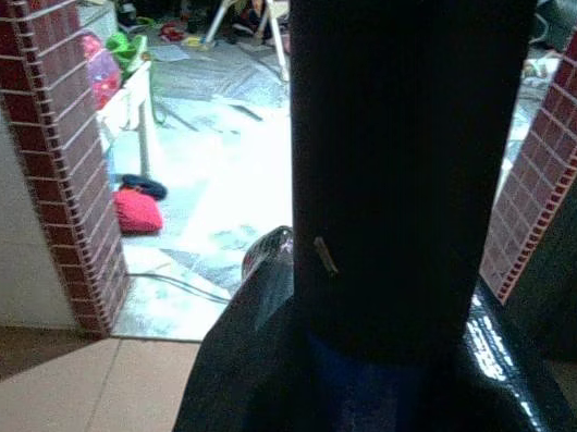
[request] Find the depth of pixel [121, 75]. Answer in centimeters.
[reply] 116.0 centimeters
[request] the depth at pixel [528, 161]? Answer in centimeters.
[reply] 89.6 centimeters
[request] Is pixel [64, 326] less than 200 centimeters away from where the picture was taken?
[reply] Yes
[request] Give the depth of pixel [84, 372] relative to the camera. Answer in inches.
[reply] 37.7 inches
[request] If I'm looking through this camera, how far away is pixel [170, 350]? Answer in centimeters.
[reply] 100.9 centimeters
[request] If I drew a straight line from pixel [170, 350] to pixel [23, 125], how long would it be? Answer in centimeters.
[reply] 55.4 centimeters
